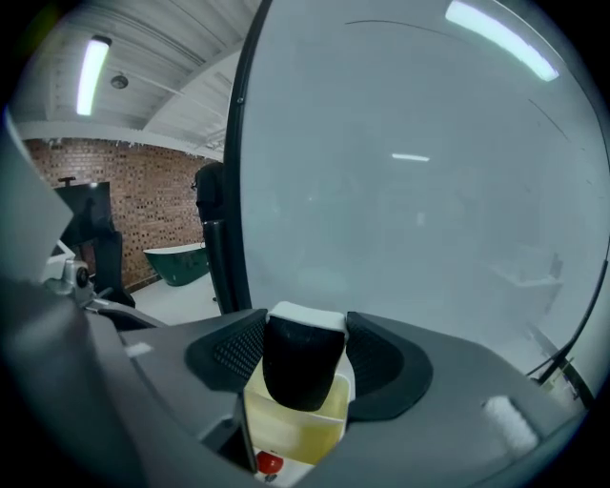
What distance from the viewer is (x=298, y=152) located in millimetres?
90

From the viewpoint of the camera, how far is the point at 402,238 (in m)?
0.085

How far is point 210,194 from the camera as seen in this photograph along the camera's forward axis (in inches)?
27.87

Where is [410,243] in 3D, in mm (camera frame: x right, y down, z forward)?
(70, 1, 84)

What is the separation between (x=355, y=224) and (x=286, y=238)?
52 mm

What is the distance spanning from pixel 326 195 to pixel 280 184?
0.035 metres

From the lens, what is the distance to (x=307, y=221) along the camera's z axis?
102 millimetres

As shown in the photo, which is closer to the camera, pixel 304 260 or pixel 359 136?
pixel 359 136

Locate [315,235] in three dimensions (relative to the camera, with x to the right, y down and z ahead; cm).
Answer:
(0.7, -0.4, 10.3)

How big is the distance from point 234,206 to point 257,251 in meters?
0.044

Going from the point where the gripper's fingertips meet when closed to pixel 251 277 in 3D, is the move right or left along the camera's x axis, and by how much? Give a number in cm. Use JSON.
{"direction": "left", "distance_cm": 4.5}

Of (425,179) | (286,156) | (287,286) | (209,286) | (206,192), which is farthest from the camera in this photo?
(209,286)

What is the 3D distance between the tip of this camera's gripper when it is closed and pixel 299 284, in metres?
0.020

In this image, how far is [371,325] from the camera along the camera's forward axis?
0.068 m

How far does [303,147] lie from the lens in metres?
0.089

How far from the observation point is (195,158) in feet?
7.944

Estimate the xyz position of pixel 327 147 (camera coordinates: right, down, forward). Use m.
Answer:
(0.014, -0.063, 0.084)

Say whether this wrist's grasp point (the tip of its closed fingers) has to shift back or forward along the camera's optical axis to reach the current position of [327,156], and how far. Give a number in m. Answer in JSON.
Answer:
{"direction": "back", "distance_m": 0.020}

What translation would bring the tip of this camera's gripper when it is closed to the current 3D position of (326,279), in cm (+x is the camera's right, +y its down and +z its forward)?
(2.3, -2.4, 0.2)

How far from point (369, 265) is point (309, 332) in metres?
0.061

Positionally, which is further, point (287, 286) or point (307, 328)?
point (287, 286)

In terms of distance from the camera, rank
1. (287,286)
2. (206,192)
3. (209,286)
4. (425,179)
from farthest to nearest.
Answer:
(209,286)
(206,192)
(287,286)
(425,179)

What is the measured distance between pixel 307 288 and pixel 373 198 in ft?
0.275

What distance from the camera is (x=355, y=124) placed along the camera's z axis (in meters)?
0.075

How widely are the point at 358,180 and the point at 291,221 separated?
55mm

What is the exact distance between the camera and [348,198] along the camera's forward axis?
0.293 feet
